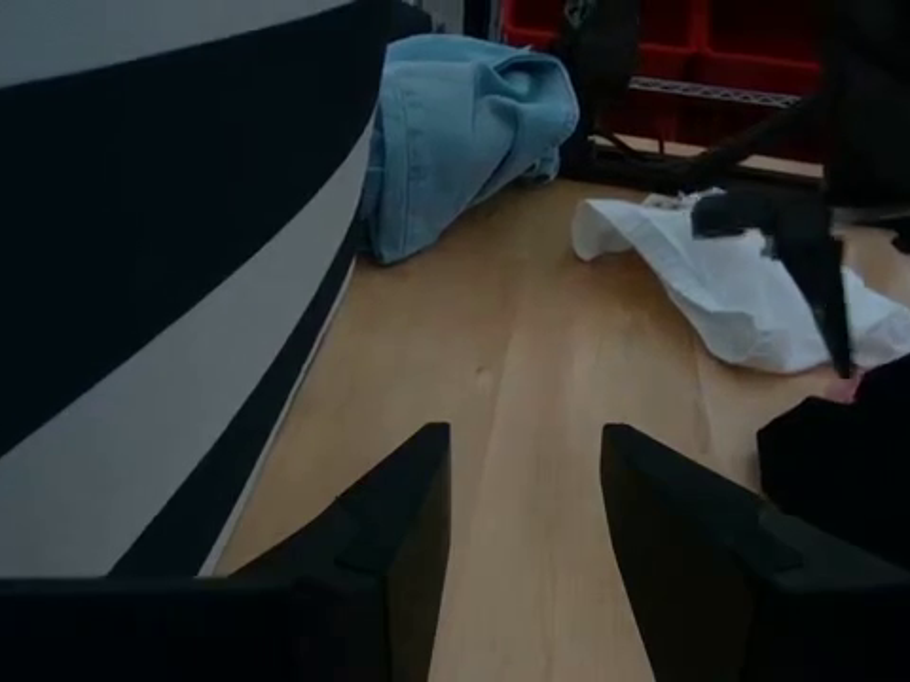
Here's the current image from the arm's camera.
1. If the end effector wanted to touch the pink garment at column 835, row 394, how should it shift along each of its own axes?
0.194 m to the right, 0.089 m down, 0.222 m forward
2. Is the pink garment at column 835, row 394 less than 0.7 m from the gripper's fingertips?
yes
